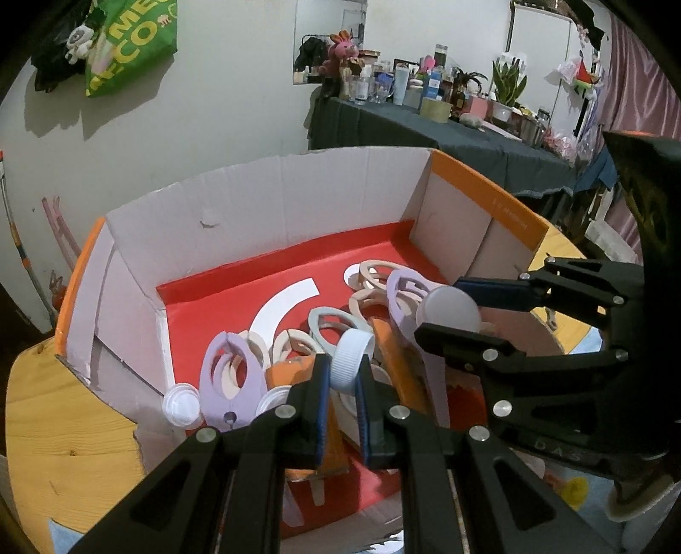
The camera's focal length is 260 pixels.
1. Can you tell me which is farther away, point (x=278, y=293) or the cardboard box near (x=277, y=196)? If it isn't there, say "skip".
Point (x=278, y=293)
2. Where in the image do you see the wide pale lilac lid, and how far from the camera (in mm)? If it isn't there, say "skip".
(x=448, y=307), 140mm
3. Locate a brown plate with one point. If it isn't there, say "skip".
skip
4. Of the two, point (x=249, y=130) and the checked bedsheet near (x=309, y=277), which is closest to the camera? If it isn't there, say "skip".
skip
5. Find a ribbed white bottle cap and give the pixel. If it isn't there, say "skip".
(x=349, y=357)
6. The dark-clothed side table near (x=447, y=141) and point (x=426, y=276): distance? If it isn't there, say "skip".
430mm
